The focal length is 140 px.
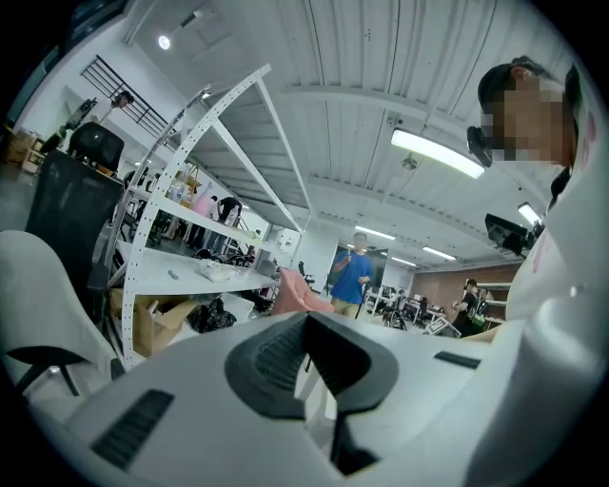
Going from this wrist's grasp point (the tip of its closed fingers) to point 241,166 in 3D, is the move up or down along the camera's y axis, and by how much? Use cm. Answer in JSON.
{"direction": "up", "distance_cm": 55.3}

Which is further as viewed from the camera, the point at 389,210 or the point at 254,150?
the point at 389,210

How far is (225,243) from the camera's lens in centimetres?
372.0

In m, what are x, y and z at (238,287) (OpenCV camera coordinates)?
(-0.550, 0.371, 1.063)

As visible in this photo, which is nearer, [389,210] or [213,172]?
[213,172]

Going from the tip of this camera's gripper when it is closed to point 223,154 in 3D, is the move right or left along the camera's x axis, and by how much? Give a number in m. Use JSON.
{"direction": "left", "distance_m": 0.528}

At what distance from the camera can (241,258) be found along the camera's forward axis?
2055 millimetres

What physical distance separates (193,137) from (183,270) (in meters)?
0.774

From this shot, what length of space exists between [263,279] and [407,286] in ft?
17.411

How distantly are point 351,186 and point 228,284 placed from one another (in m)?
2.908

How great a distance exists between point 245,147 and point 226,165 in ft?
1.874

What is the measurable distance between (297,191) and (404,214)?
283.4cm

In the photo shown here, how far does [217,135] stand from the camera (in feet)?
1.692

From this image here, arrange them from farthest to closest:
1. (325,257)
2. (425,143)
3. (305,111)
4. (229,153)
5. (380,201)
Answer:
(325,257) > (380,201) > (305,111) > (425,143) > (229,153)

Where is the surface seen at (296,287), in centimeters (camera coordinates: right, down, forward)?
(-13.0, 59.2, 178.9)

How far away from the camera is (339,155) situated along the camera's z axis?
7.376ft

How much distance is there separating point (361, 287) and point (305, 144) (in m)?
2.496

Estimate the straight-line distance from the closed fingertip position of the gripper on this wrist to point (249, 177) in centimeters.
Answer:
109.3

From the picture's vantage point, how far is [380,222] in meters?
4.038

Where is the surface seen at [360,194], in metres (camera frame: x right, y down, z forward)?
(1.134, -1.006, 2.838)

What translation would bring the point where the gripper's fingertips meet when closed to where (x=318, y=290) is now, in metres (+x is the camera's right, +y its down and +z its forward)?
(0.471, 1.928, 5.508)

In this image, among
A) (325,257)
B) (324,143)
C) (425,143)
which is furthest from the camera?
(325,257)

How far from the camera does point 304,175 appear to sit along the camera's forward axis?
2.972 metres

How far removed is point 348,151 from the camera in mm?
2083

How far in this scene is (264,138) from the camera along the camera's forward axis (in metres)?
1.045

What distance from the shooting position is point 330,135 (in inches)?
74.38
